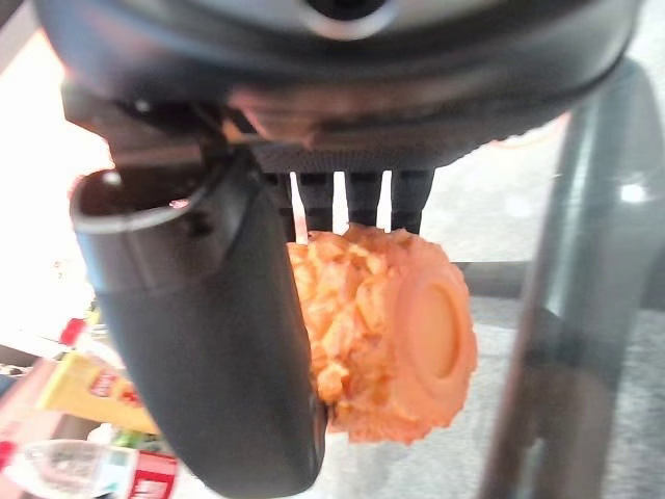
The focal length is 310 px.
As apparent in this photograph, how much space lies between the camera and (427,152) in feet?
0.216

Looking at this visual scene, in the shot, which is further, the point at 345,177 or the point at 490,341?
the point at 490,341

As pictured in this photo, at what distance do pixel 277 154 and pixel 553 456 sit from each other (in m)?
0.178

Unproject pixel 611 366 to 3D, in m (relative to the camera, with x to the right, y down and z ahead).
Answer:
(0.125, 0.048, 0.140)

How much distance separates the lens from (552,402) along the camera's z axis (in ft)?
0.508

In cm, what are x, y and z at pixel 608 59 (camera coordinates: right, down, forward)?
(4.4, -3.2, 4.9)

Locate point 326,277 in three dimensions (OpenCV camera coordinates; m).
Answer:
(-0.002, 0.005, 0.096)

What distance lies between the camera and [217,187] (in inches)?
1.88

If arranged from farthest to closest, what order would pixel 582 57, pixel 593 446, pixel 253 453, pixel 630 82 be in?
pixel 630 82
pixel 593 446
pixel 253 453
pixel 582 57

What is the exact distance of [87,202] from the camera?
48 mm

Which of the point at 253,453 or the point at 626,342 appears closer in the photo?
the point at 253,453

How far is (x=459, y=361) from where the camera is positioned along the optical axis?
10.2 cm

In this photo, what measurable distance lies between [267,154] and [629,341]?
0.566 ft

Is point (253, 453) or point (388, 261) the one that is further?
point (388, 261)

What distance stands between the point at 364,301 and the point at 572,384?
0.432ft

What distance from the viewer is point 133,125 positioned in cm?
4.8

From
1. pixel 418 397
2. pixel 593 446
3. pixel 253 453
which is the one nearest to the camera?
pixel 253 453

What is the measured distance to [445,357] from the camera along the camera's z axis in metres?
0.100

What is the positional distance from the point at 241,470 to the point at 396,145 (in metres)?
0.078

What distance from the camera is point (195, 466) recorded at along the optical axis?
0.222 ft

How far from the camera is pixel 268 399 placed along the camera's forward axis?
0.208 ft

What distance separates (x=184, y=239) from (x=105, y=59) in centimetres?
2.8
